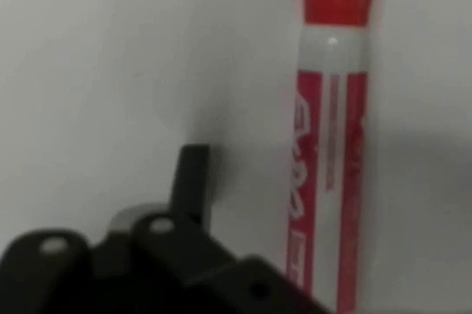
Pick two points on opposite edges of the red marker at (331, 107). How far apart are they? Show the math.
Real size: about 1.7 cm
Edge pixels: (295, 105), (364, 109)
Size in the image = sqrt((364 - 295)^2 + (109 - 105)^2) = 69 px
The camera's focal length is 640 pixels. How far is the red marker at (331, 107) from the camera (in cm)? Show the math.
Distance from the camera = focal length * real size / size in the image = 640 * 1.7 / 69 = 15.8 cm
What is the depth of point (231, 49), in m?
0.162
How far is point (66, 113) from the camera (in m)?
0.161
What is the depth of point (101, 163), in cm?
16.4
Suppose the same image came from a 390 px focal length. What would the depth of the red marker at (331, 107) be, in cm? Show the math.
Distance from the camera = focal length * real size / size in the image = 390 * 1.7 / 69 = 9.6 cm
